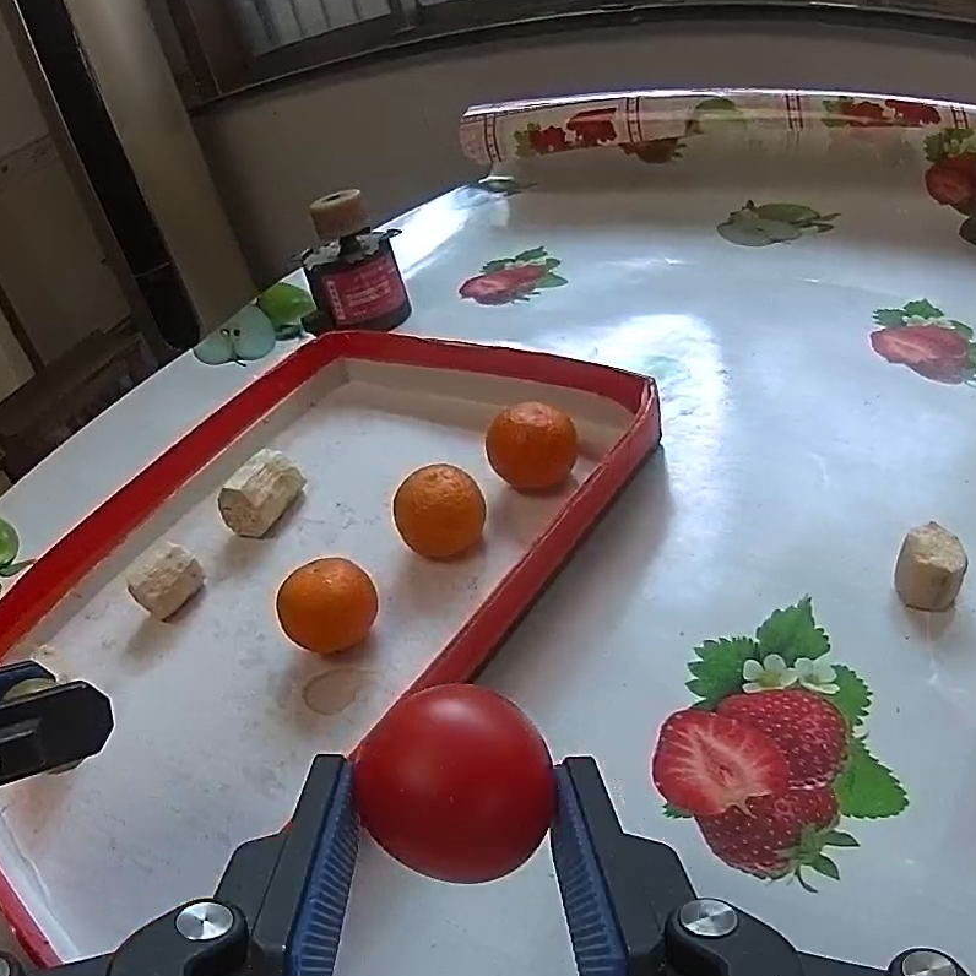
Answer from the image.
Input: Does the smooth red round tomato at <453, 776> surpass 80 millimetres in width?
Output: no
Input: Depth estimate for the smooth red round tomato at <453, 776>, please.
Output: 109 millimetres
